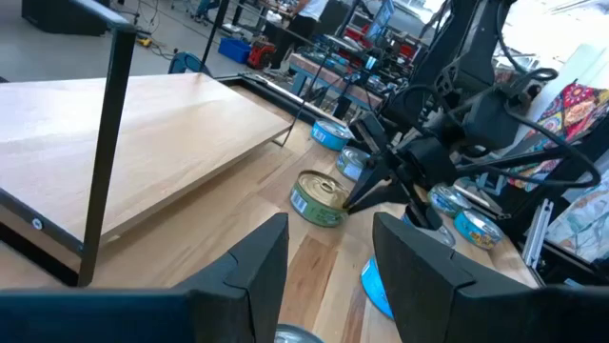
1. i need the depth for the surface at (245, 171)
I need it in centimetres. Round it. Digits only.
43
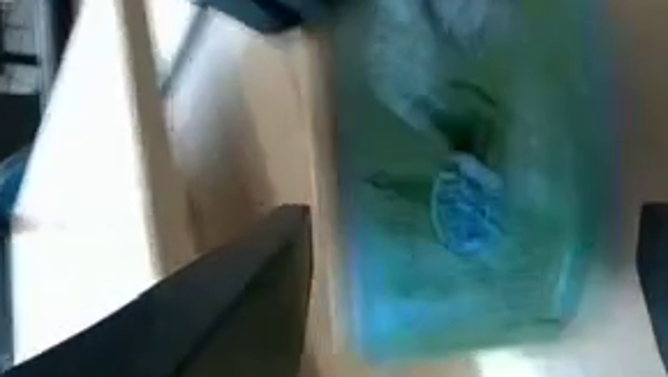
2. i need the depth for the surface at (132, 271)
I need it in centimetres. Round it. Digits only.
23
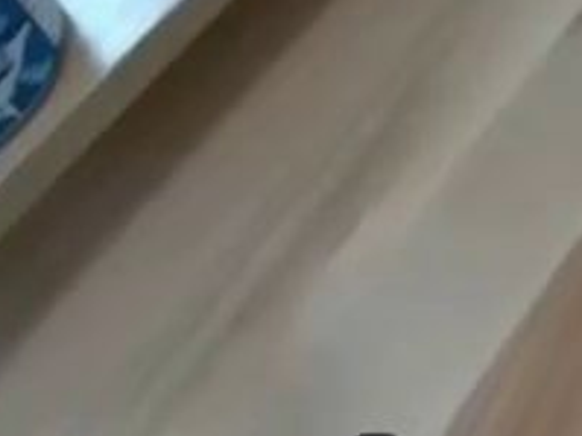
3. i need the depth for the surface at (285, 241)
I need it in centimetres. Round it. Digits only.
26
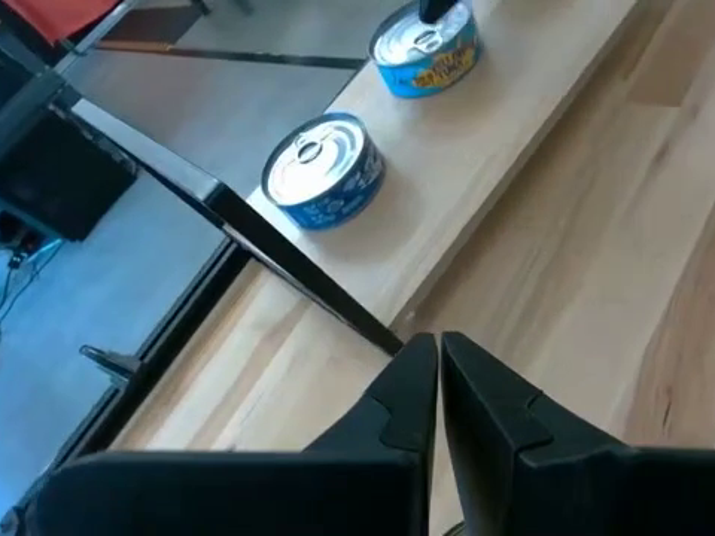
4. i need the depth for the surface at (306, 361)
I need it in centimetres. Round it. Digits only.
35
